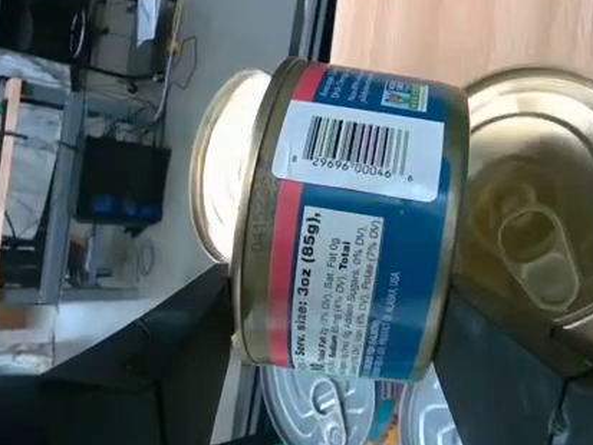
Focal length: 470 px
Give the 3D coordinates of the lid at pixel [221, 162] relative to the camera origin, in m, with the axis convention x right, y down, z forward.
-0.032, -0.019, 0.214

